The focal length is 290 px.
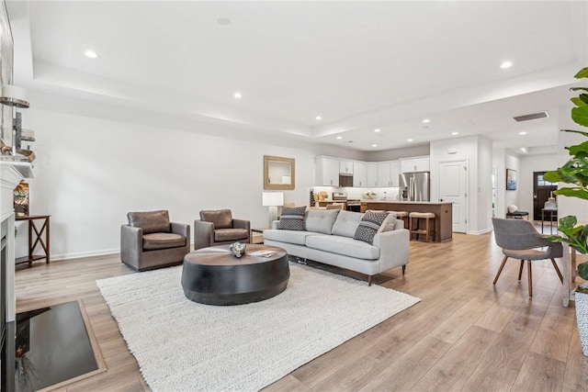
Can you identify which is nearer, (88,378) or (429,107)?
(88,378)

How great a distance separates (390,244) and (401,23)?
252 centimetres

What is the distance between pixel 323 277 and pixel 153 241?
2.49 metres

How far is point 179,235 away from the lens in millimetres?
4629

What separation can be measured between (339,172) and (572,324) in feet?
23.4

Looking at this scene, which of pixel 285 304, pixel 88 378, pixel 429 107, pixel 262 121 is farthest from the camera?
pixel 262 121

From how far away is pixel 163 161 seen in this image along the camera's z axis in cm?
589

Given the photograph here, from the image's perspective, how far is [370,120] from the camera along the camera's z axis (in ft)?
21.7

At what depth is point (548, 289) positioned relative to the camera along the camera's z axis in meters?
3.41

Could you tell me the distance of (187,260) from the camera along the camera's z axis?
3.12 metres

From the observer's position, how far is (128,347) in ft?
6.97

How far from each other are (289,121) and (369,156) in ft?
15.1

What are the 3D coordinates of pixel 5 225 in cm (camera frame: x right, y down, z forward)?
(-232, 24, 233)

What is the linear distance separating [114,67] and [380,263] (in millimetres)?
4641

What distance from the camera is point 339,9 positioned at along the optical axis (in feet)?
9.48

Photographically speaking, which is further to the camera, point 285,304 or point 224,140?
point 224,140

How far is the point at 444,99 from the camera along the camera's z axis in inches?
211

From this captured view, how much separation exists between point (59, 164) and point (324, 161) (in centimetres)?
630

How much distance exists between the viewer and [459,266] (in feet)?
14.6

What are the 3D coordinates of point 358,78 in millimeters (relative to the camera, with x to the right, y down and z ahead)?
(1041, -1890, 4656)

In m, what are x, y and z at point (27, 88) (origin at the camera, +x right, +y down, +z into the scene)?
(-4.10, -1.65, 4.45)

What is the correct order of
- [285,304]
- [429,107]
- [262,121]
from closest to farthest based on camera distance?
[285,304], [429,107], [262,121]

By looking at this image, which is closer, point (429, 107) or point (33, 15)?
point (33, 15)
